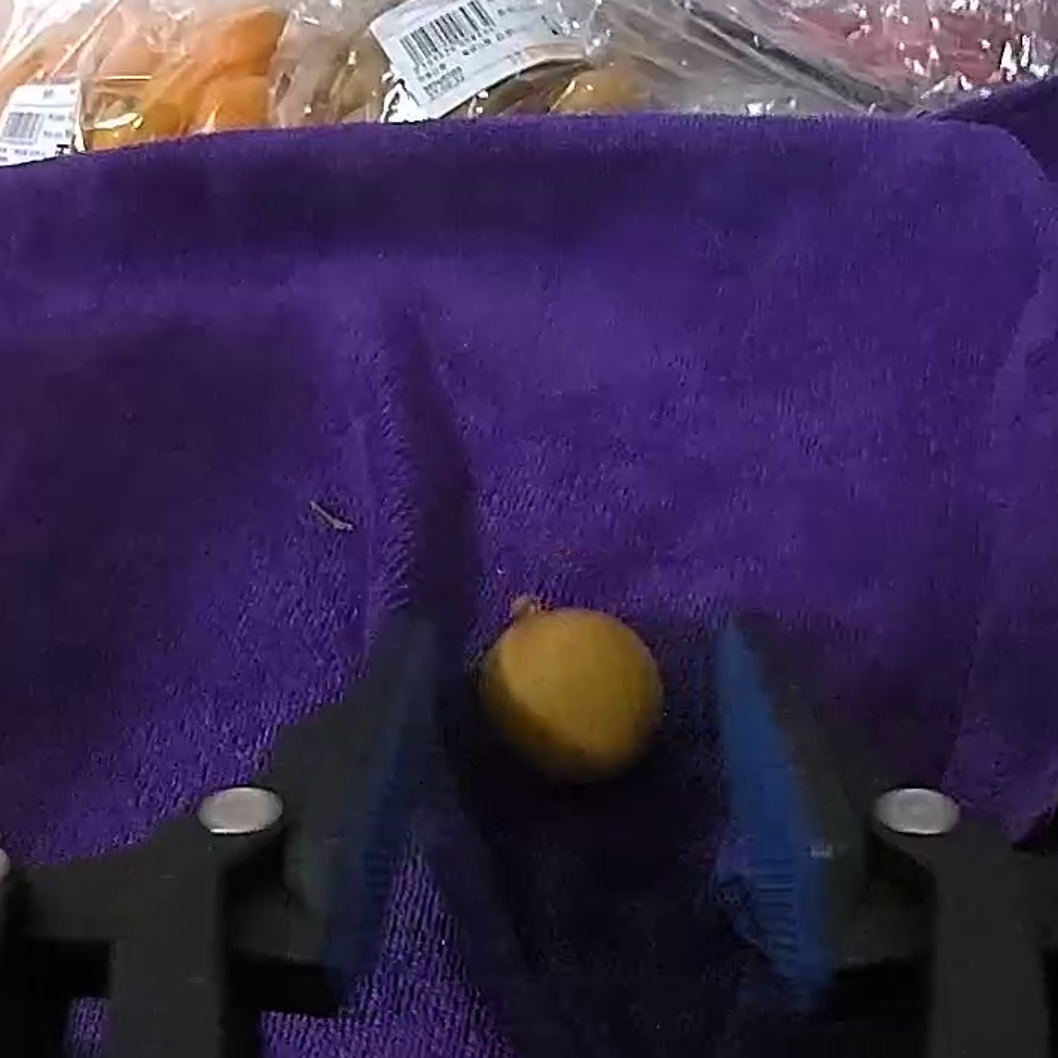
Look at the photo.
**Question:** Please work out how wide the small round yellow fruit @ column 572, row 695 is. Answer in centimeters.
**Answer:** 2.4 cm

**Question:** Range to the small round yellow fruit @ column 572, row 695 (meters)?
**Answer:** 0.112 m

